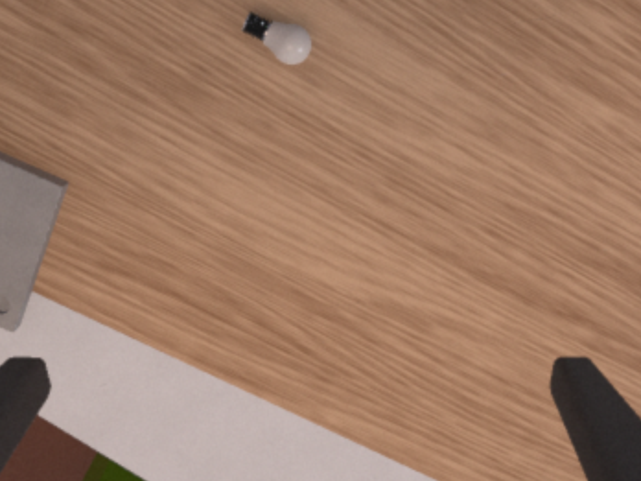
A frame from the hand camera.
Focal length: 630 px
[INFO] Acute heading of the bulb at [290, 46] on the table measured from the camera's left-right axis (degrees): 26
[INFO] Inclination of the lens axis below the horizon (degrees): 63
